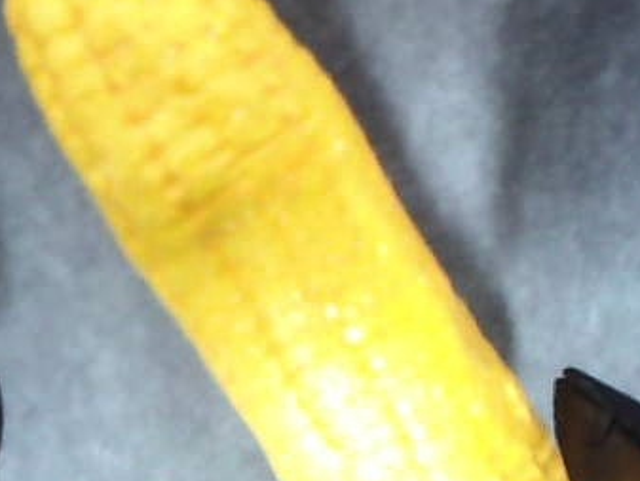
What's the 3D distance the spot at pixel (342, 415) to the spot at pixel (223, 415), in cm? -> Going straight from the spot at pixel (342, 415) to the spot at pixel (223, 415) covers 4.4 centimeters.
Which of the two, the spot at pixel (259, 21) or the spot at pixel (223, 415), is further from the camera? -> In this photo, of the spot at pixel (259, 21) and the spot at pixel (223, 415), the more distant one is the spot at pixel (223, 415).
Depth of the spot at pixel (559, 236) from the viewer, in cm? -> From where the picture was taken, the spot at pixel (559, 236) is about 16.5 centimeters away.
What's the distance from my viewpoint to the spot at pixel (458, 354), in cm? -> The z-distance from the camera to the spot at pixel (458, 354) is 12.9 centimeters.
What's the distance to the spot at pixel (42, 453) from the camera position, in cm? -> The spot at pixel (42, 453) lies at roughly 15.8 centimeters from the camera.
Say whether the spot at pixel (173, 375) is located less than 7 centimeters from the camera that shot this. (yes/no) -> No.
